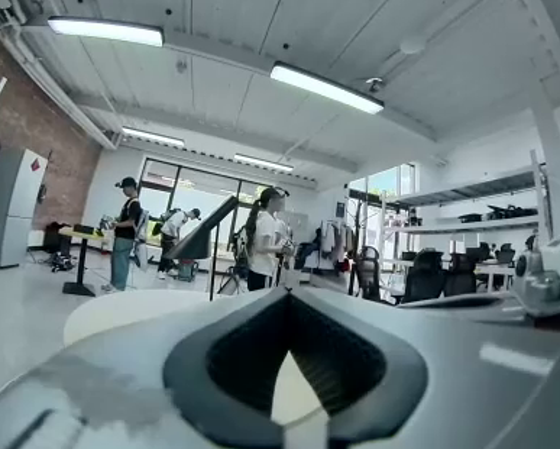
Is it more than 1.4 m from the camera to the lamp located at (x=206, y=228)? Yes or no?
no
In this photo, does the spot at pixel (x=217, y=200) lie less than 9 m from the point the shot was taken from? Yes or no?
yes
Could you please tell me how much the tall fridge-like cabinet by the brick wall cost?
I'm sorry, but the photo can't show what that cabinet cost.
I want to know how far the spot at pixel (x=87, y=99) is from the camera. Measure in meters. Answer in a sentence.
In camera coordinates, the spot at pixel (x=87, y=99) has a depth of 2.42 m.
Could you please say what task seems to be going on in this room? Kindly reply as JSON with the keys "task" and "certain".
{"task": "people standing and working at stations in a workshop-like room, exact task unclear", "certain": false}
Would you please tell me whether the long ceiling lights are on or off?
They are on.
